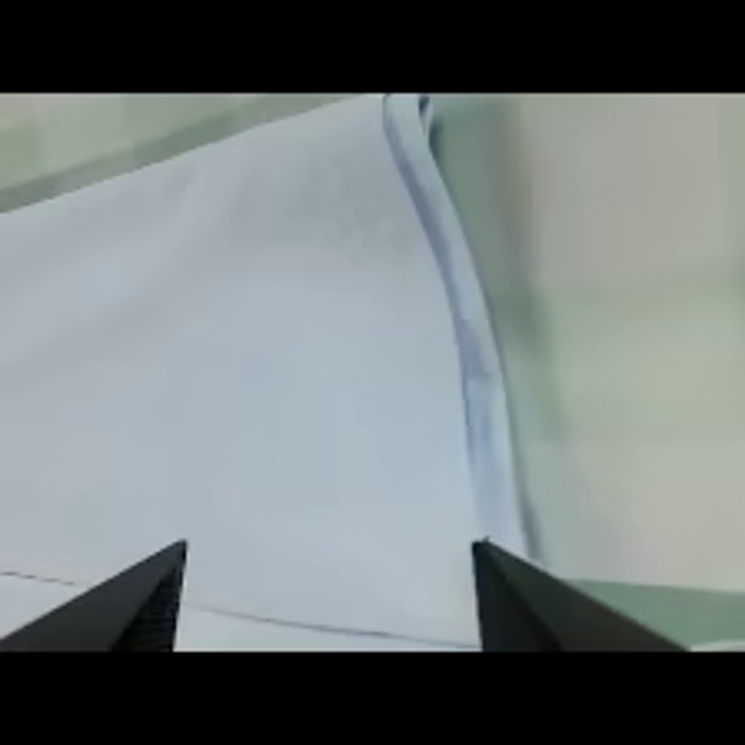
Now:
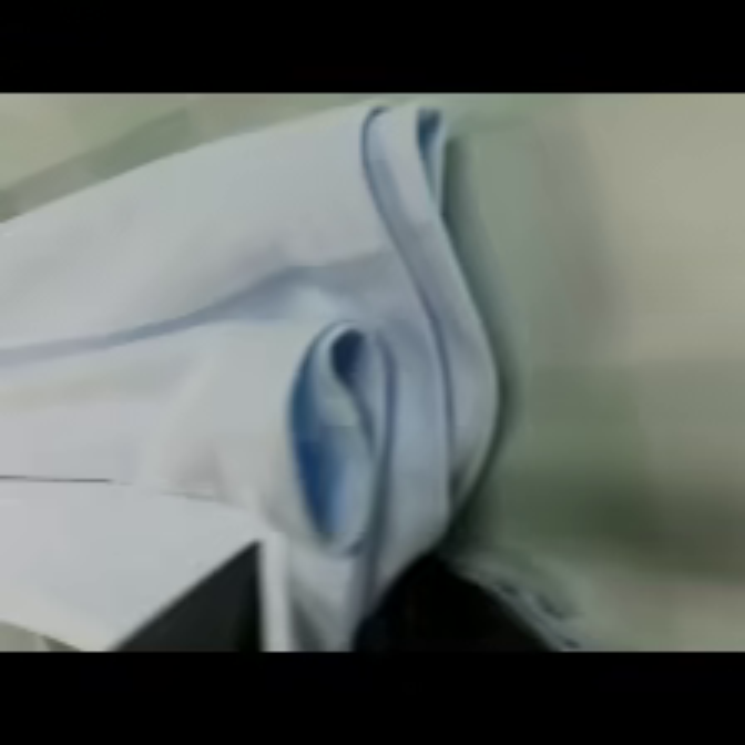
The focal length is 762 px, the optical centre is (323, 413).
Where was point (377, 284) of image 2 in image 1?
[397, 239]
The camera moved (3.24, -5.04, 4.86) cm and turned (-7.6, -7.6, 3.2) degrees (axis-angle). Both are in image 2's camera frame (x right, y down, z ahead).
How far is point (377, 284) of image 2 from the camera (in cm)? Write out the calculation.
Same point in image 1: (397, 239)
Lens distortion: small
With the camera's turn undone = (397, 239) rotated by (7.6, 7.6, -3.2) degrees = (493, 116)
Disparity in y = 116 − 284 = -168 px
Pixels from centre = 116 − 413 = -297 px
Depth = (focal length × move down − pixels from centre × move ahead) / disparity = (762 × (-5.04) − (-297) × 4.86) / (-168) = (-3840.48 − (-1443.42)) / (-168) = -2397.06 / (-168) = 14.3 cm
